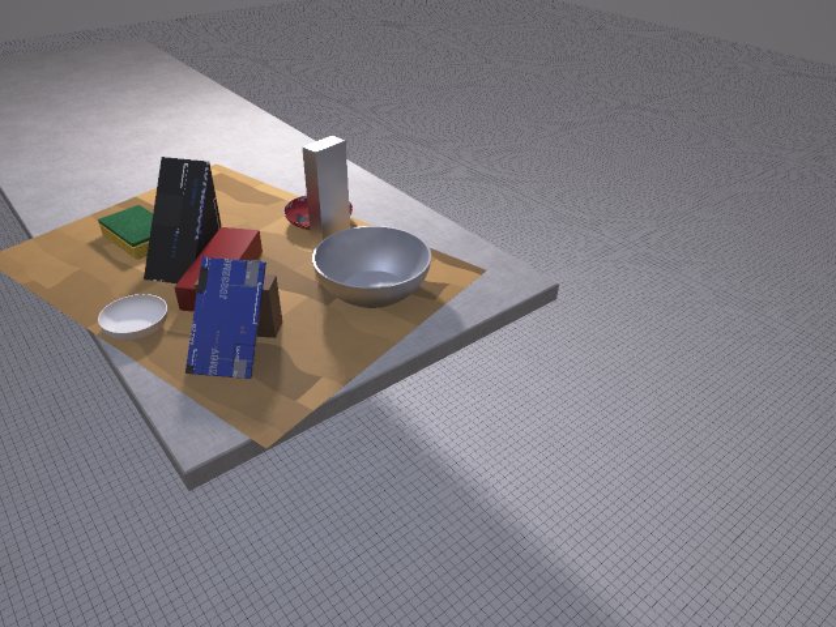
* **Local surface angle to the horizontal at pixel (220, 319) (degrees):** 43
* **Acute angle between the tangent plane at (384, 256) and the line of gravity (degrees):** 42
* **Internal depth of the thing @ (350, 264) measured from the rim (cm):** 5
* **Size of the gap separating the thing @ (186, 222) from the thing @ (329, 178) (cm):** 15
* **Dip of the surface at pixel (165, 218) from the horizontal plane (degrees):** 51
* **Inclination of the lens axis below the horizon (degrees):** 37
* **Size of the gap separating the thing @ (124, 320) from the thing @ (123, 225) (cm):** 13
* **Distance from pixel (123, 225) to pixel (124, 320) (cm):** 22
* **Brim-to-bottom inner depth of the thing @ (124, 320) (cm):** 2
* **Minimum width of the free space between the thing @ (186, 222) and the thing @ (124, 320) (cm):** 6
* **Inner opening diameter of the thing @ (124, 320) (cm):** 8
